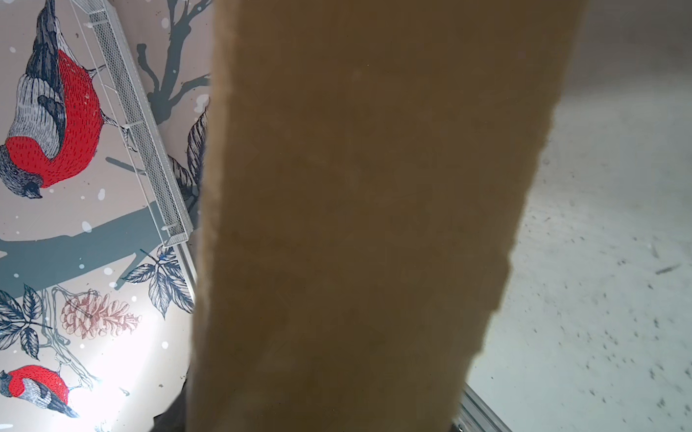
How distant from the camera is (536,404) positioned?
0.286 m

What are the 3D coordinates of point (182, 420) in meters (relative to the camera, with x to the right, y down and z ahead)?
(-0.037, 0.043, 0.071)

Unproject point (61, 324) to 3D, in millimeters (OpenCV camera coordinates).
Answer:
(-656, 236, 690)

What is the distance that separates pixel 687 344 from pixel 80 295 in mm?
928

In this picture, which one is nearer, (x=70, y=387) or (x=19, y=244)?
(x=19, y=244)

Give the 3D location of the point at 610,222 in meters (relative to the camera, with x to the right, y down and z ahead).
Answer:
(0.125, 0.003, 0.175)

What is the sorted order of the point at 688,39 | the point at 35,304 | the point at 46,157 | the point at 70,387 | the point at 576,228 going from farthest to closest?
the point at 70,387
the point at 35,304
the point at 46,157
the point at 576,228
the point at 688,39

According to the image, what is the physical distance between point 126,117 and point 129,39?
0.159 m

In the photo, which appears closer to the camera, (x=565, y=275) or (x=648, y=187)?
(x=648, y=187)

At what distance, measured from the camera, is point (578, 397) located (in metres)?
0.237

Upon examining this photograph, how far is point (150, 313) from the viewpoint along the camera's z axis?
29.03 inches

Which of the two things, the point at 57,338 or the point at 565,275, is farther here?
the point at 57,338

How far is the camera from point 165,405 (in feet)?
2.595

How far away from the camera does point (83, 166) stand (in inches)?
25.43

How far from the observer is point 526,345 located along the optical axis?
0.890 feet

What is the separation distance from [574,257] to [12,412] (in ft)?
3.677

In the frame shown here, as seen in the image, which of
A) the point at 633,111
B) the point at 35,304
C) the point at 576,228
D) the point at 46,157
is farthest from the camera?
the point at 35,304

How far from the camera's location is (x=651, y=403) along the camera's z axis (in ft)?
0.623

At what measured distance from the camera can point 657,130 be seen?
0.144m

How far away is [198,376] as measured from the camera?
61 mm

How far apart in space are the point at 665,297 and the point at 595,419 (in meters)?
0.108

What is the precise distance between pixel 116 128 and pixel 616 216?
80.4cm

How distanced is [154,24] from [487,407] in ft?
2.714
